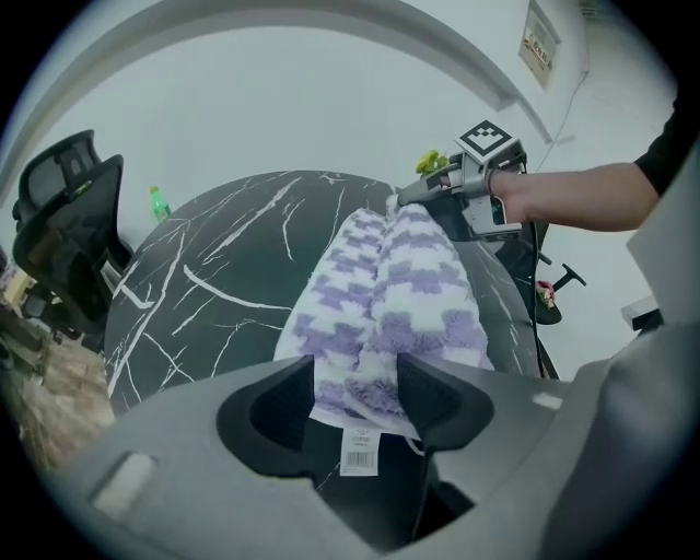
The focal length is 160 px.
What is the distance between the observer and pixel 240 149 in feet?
1.808

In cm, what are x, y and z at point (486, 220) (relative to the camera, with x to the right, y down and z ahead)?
(16.2, -6.7, 16.3)

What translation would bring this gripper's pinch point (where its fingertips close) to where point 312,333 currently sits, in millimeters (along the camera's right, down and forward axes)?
(-46, 1, 41)

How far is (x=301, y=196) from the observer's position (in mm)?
357

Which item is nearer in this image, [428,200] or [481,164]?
[481,164]

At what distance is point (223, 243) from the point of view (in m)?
0.216

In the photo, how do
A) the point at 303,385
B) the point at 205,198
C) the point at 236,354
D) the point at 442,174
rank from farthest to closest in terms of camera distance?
the point at 205,198, the point at 442,174, the point at 236,354, the point at 303,385

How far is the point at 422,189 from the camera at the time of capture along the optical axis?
0.215 meters

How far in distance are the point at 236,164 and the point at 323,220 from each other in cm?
68.8

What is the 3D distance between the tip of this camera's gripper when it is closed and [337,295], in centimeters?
8.4

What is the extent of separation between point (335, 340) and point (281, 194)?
361 millimetres

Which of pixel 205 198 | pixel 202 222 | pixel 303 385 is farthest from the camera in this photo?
pixel 205 198

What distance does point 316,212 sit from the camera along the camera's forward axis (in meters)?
0.314

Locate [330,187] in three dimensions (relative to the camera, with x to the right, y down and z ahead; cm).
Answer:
(-6.0, -24.3, 42.1)

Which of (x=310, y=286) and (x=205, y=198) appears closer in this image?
(x=310, y=286)

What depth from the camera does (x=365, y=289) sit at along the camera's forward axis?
19.5cm

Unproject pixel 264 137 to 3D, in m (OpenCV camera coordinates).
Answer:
(-0.388, -0.609, 0.548)

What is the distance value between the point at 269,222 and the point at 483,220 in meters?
0.325

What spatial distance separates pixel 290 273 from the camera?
201 millimetres

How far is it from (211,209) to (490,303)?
56.9 cm

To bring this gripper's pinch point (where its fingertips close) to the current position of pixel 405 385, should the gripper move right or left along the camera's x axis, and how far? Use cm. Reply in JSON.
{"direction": "right", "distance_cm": 2.1}

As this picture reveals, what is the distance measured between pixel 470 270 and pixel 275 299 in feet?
1.118

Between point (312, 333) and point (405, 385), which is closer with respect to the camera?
point (405, 385)

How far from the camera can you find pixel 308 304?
17.2 centimetres

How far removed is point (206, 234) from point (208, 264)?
8.2 cm

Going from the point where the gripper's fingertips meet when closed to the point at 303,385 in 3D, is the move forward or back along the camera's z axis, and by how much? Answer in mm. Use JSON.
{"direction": "back", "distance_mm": 37}

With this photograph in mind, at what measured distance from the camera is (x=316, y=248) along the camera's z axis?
0.241 metres
